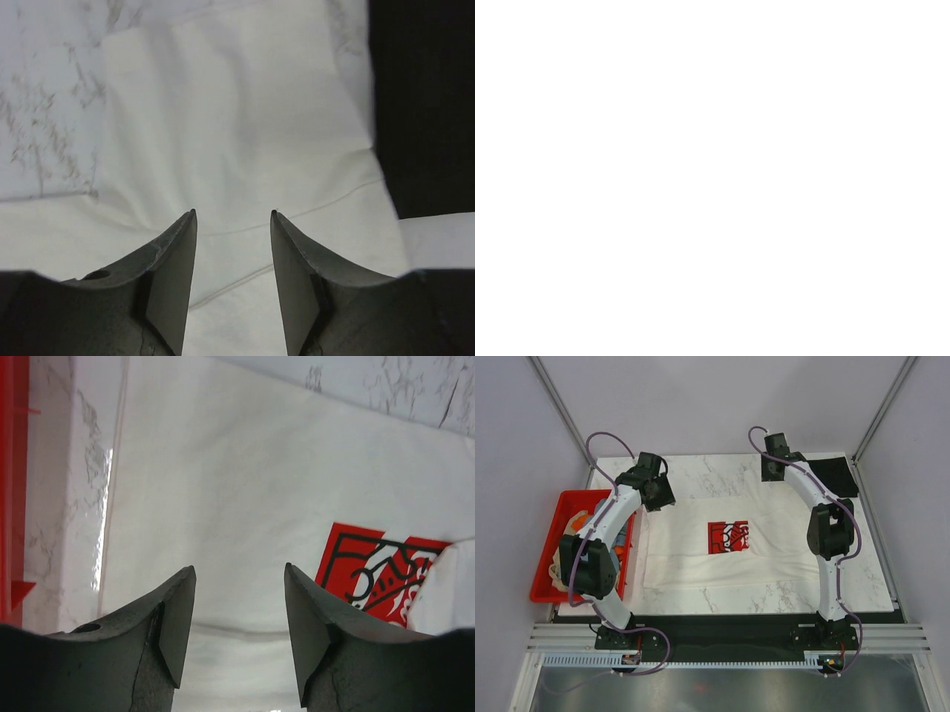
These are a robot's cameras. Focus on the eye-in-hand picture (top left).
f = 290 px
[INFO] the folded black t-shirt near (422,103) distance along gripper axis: 0.12 m
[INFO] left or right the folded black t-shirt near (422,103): right
